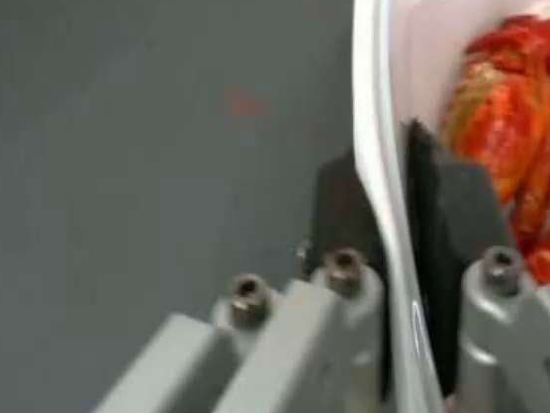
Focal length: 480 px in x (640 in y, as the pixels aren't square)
camera range to the spot at pixel [289, 258]:
16cm
lens-to-spot at pixel [15, 227] distance:
18cm
the spot at pixel [7, 86] camera distance:
20cm
distance from camera to the spot at pixel [248, 3]:
20cm
the spot at pixel [548, 62] distance from lens:
16cm
viewer distance to the spot at pixel [464, 293]:
9cm
